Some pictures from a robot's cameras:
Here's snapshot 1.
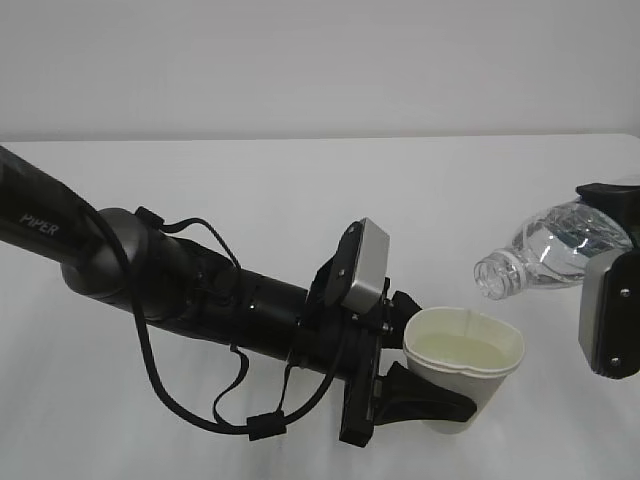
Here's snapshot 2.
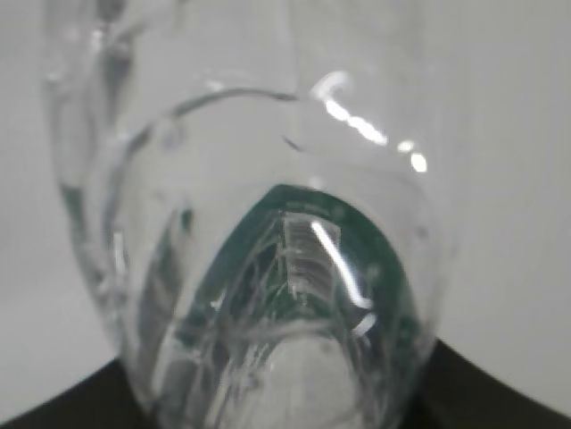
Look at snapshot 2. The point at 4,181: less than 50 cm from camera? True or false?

True.

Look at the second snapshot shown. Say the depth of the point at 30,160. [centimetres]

25.4

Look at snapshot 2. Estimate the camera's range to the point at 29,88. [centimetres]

24.6

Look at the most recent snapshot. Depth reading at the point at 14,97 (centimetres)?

23.6

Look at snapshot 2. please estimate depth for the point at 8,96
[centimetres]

23.2

